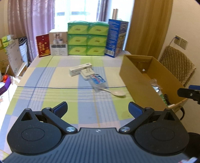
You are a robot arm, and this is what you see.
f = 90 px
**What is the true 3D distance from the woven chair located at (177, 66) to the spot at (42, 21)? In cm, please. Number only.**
187.1

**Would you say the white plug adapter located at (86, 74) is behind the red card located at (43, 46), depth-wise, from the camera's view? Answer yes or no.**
no

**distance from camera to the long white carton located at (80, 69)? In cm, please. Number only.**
47.5

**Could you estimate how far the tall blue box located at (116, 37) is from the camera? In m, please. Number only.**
0.578

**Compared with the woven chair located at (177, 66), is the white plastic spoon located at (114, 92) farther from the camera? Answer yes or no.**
no

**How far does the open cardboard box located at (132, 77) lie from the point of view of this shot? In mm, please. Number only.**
388

